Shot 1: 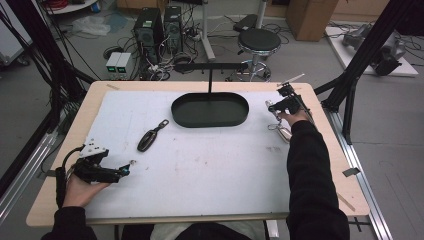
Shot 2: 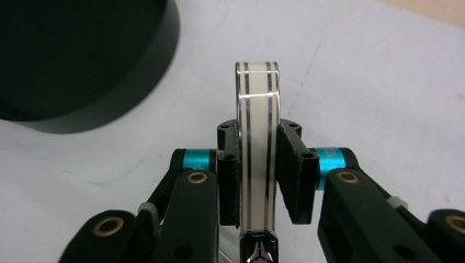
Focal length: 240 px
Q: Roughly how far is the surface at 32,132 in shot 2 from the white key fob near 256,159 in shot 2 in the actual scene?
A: 151 millimeters
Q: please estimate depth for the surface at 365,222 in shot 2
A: 52 millimeters
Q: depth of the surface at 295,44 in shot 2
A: 159 millimeters
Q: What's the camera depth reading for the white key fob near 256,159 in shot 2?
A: 93 millimeters
